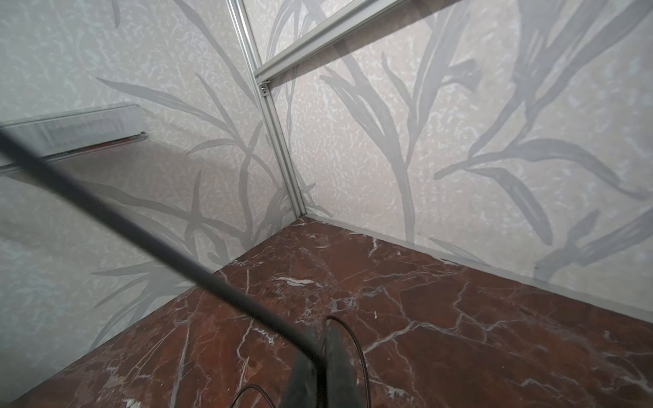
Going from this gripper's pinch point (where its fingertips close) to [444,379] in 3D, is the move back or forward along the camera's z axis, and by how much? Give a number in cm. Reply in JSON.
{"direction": "forward", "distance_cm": 15.5}

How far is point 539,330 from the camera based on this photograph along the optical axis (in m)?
0.265

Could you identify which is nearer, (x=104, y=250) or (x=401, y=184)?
(x=401, y=184)

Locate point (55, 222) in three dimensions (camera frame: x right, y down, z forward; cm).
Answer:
(-52.0, 3.1, 45.5)

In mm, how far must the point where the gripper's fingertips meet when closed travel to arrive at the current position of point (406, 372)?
239

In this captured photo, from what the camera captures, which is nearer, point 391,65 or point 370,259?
point 391,65

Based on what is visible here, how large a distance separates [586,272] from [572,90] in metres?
0.216

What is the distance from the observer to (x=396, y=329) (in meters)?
0.315

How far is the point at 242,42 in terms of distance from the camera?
611mm

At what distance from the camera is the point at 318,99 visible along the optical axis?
53.2cm

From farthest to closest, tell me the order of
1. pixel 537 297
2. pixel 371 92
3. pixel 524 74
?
pixel 371 92 → pixel 537 297 → pixel 524 74

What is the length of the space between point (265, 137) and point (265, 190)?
0.488ft

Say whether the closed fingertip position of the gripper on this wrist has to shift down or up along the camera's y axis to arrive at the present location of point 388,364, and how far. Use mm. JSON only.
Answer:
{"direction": "down", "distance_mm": 130}

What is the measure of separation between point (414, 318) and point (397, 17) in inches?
16.19

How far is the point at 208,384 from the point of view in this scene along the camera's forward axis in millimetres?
320

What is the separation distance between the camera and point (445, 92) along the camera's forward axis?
0.337m

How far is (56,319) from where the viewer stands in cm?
47.2

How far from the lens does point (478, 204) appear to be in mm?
365

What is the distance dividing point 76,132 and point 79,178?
149 millimetres

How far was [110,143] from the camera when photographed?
0.407 metres

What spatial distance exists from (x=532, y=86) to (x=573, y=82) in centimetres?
3.3

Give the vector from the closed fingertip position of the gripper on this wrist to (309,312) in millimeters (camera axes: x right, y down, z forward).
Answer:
(-13, 116, 287)

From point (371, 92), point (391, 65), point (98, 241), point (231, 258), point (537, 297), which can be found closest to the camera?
point (537, 297)

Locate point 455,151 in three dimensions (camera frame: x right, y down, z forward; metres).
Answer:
(0.215, -0.079, 0.358)

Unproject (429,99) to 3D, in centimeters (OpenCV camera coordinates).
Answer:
(17.3, -15.4, 35.6)

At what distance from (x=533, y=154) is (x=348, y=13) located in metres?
0.318
